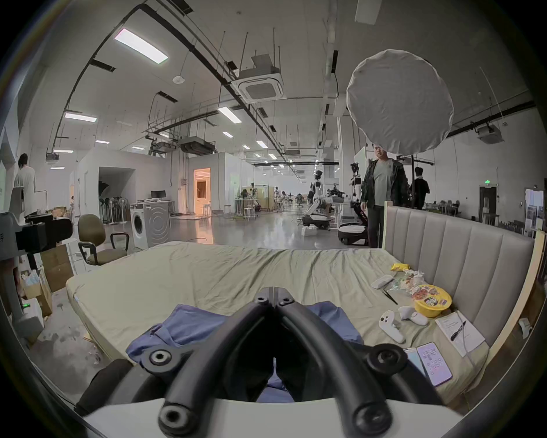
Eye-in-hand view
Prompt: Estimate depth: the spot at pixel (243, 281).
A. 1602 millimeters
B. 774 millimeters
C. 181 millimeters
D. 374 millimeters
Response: B.

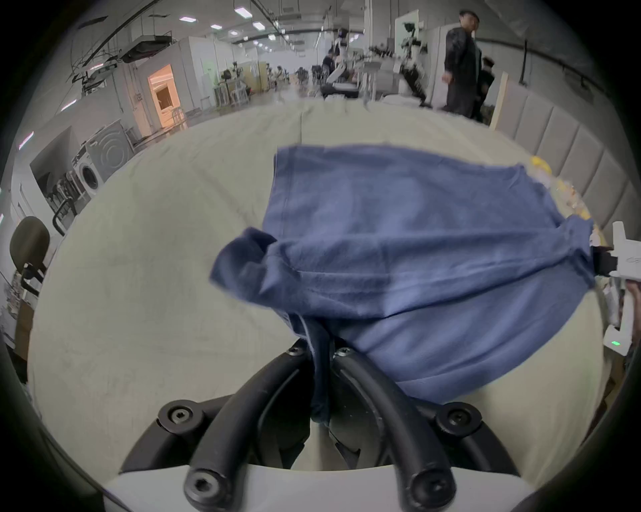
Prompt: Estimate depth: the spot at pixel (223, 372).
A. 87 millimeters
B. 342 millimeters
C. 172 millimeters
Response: A.

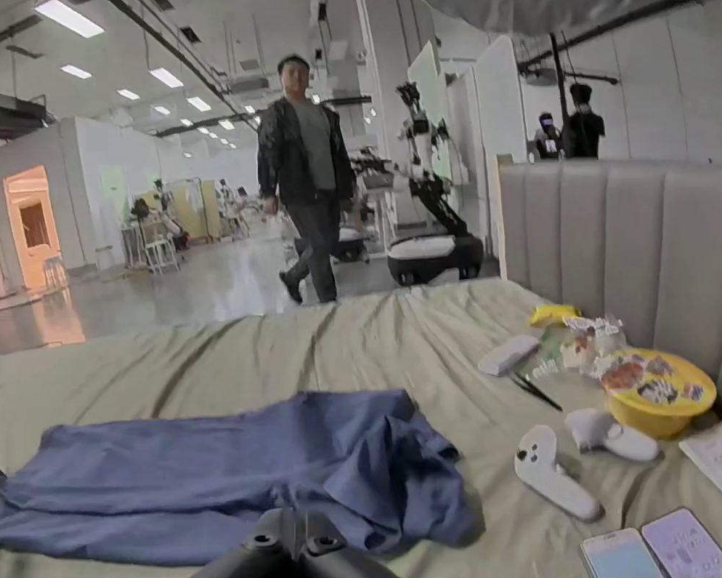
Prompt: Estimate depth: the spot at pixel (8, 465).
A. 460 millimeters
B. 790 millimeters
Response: A.

